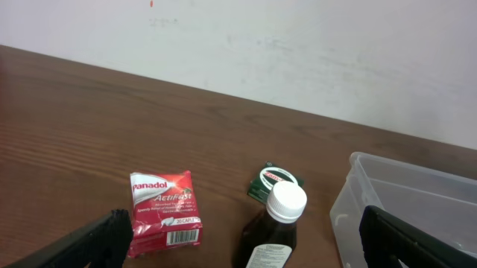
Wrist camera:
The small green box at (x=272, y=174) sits 0.258 metres from the gripper's fingertips.
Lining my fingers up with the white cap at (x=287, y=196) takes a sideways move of 0.038 metres to the right.
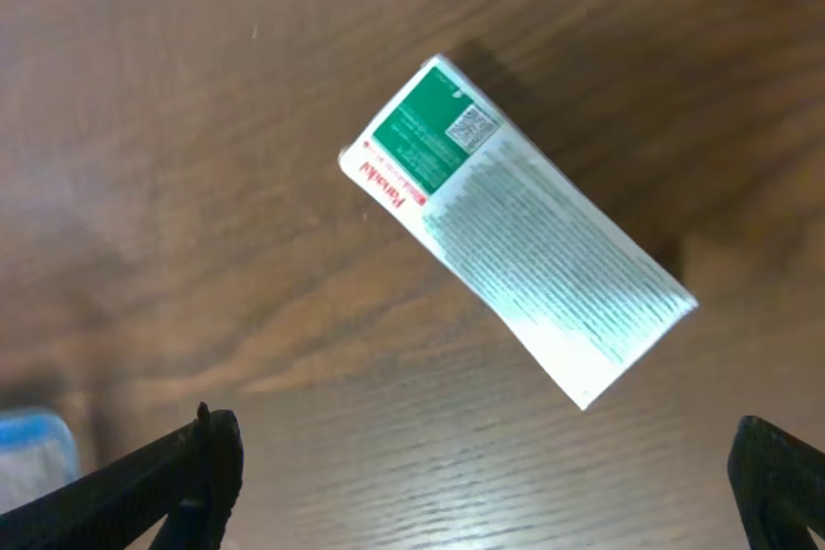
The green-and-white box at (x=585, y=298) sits 0.071 metres from the gripper's fingertips.
